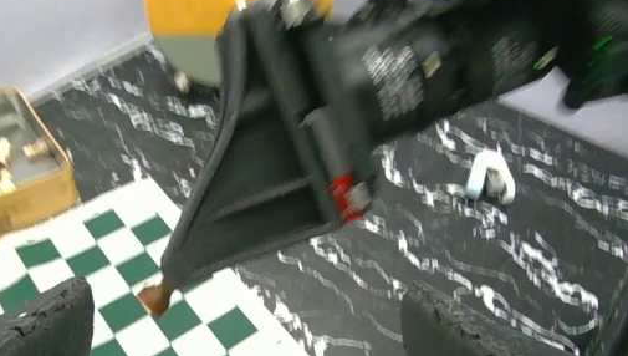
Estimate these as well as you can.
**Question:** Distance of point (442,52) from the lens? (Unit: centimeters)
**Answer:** 24.4 centimeters

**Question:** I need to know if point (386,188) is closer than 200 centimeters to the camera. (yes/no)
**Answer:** yes

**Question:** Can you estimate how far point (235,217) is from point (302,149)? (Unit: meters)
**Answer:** 0.042 meters

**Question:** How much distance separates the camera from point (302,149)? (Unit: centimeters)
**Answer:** 22.9 centimeters

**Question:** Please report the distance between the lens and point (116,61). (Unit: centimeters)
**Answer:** 79.1 centimeters

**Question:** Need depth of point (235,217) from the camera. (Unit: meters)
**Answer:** 0.236 meters

